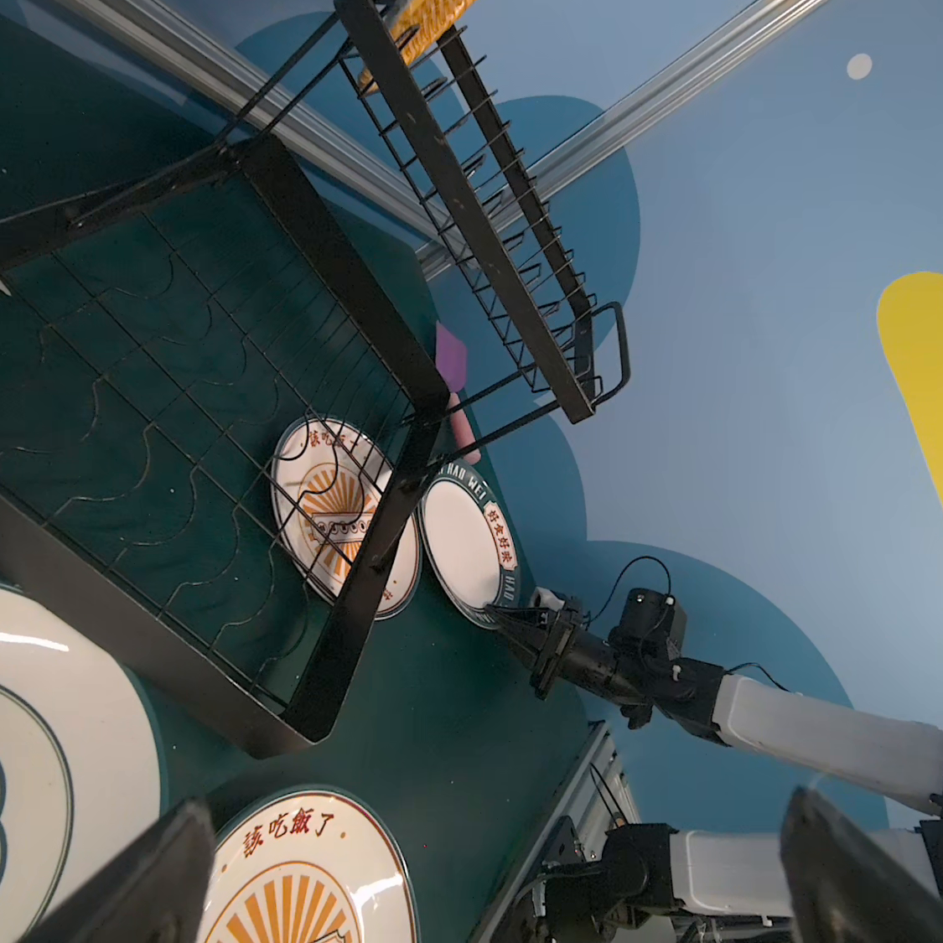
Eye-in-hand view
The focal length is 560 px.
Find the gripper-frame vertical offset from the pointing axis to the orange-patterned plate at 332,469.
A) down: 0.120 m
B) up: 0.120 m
A

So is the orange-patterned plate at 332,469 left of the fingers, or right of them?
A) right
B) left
B

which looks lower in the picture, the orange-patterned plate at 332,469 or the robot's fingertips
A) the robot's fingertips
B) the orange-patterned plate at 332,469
A

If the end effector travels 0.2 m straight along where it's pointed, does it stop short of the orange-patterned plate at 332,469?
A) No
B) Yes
B

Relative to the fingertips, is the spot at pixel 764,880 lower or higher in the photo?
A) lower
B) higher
A

